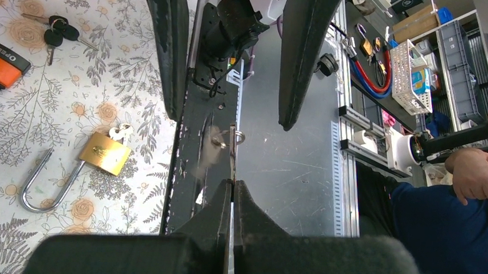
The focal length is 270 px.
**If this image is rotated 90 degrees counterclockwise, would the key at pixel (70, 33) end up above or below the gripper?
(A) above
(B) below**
B

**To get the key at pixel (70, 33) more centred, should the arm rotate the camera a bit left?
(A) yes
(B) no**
A

